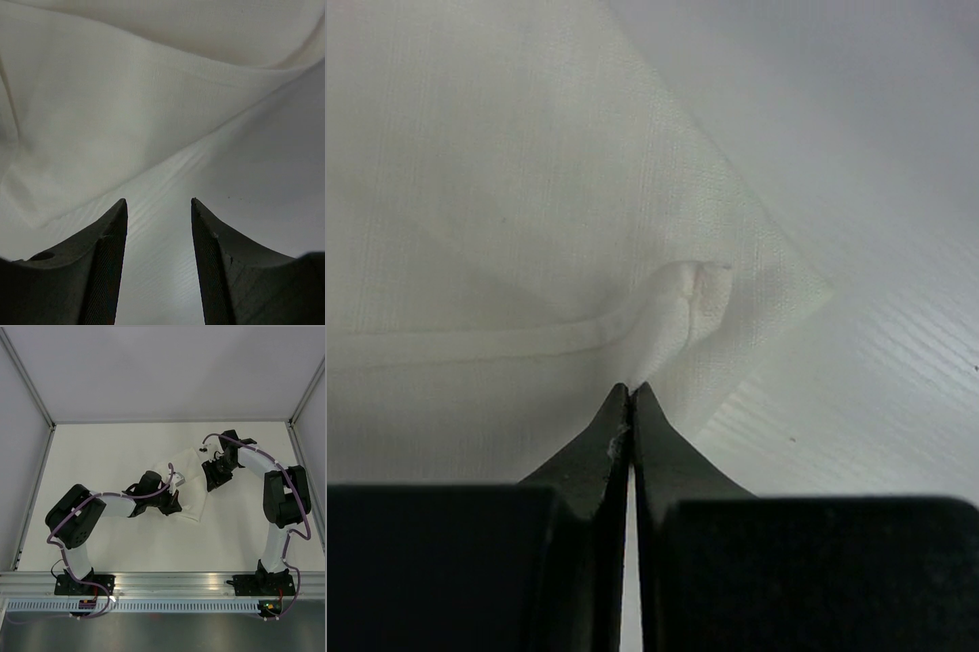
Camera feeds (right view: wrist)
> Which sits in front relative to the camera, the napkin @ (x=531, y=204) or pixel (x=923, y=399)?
the napkin @ (x=531, y=204)
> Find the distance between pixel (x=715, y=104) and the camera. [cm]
18.9 cm
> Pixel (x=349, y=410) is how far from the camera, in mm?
136 mm
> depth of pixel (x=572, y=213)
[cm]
16.4 cm
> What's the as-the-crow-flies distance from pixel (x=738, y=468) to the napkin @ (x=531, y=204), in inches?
4.3 in
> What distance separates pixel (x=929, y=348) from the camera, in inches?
8.6 in
